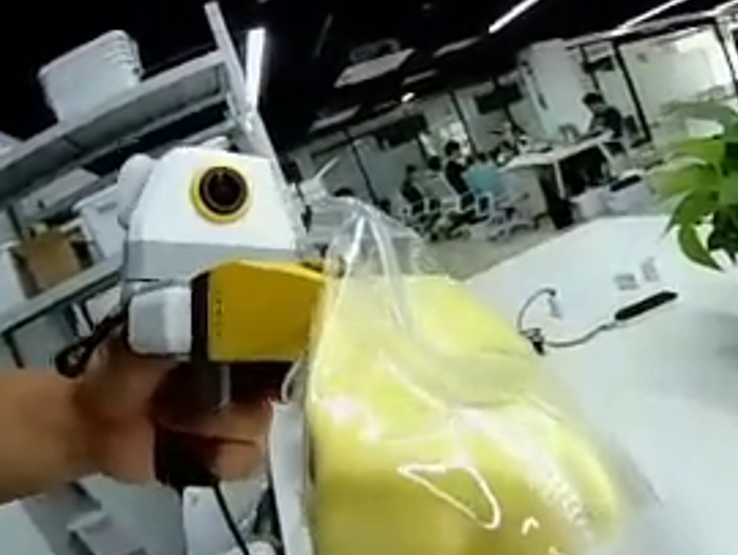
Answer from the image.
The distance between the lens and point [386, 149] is 577 cm.
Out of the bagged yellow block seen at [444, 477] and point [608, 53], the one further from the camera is point [608, 53].
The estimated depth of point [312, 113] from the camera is 588 cm.
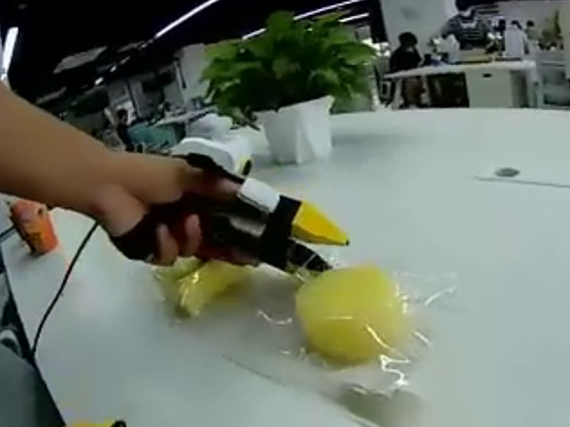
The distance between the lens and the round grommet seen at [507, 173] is 49 cm.
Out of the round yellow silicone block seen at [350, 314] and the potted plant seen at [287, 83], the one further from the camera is the potted plant.
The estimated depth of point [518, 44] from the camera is 417 cm.
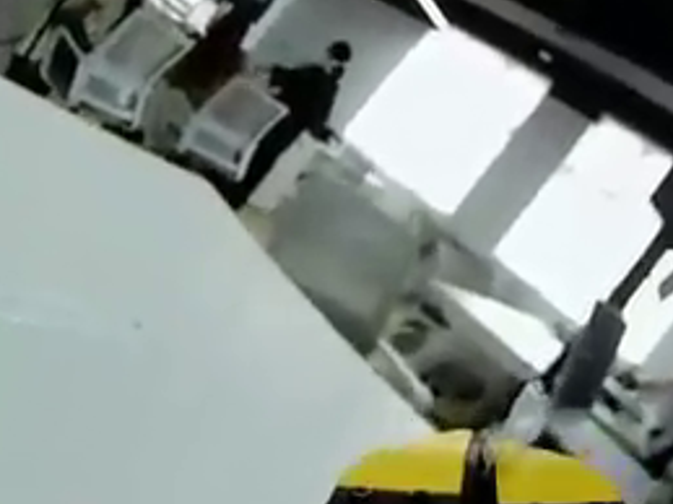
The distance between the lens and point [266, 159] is 372 cm.
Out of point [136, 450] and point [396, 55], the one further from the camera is point [396, 55].
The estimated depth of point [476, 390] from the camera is 225 cm.
